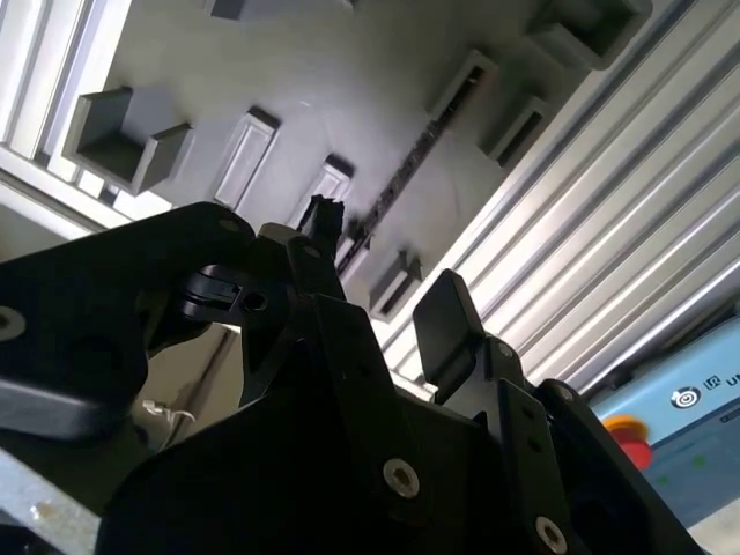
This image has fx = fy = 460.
Q: Give the depth of the point at (252,87) relative to the camera. Answer in cm.
A: 23 cm
Q: Which one is closer to the lens, the point at (635,269) or the point at (104,295), in this image?
A: the point at (104,295)
Q: Measured from the camera, is the point at (711,377) farther than the point at (531,64)?
A: yep
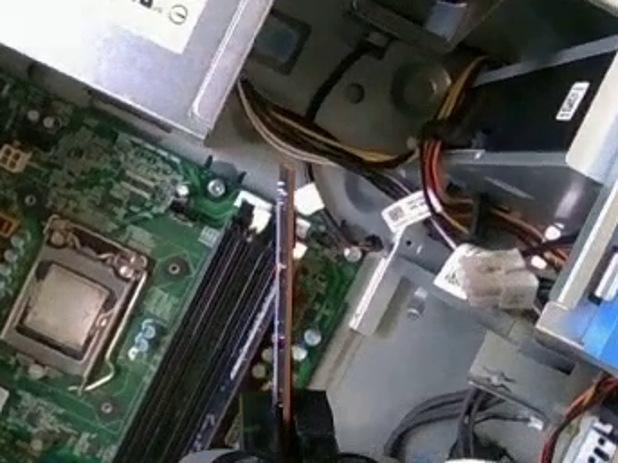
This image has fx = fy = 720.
Q: Give the depth of the point at (110,265) relative to the camera. Answer in cm.
A: 33 cm
Q: Which one is closer to the lens, the point at (424,379) or the point at (60,150), in this image?
A: the point at (60,150)
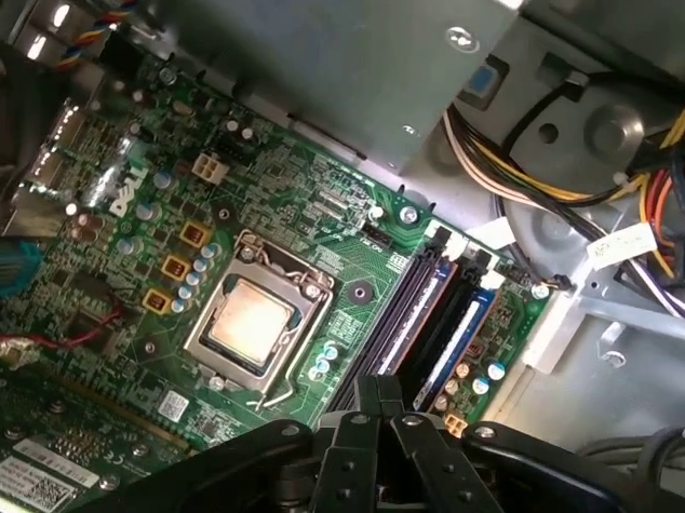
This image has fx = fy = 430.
Q: Give the depth of the point at (137,70) relative to the camera. Answer in cm.
A: 20 cm
Q: Which one is closer to the lens, the point at (406,51) or the point at (461,279), in this image?
A: the point at (406,51)
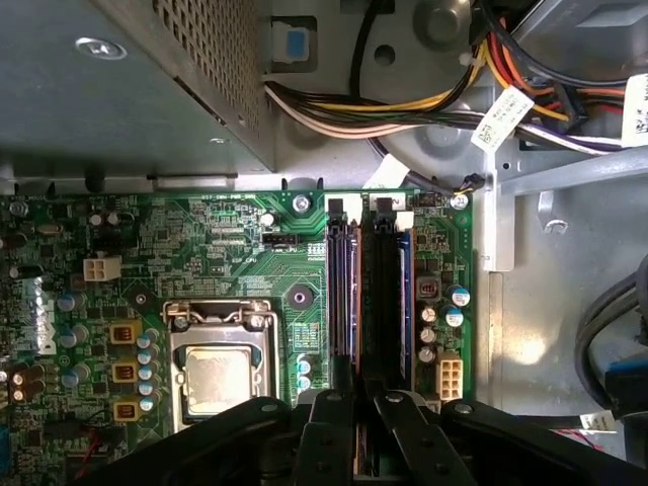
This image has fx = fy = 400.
Q: Give the depth of the point at (240,52) relative to the camera. Answer in cm.
A: 12 cm
Q: Which one is closer to the lens, the point at (494,328) or the point at (210,109), in this image?
A: the point at (210,109)
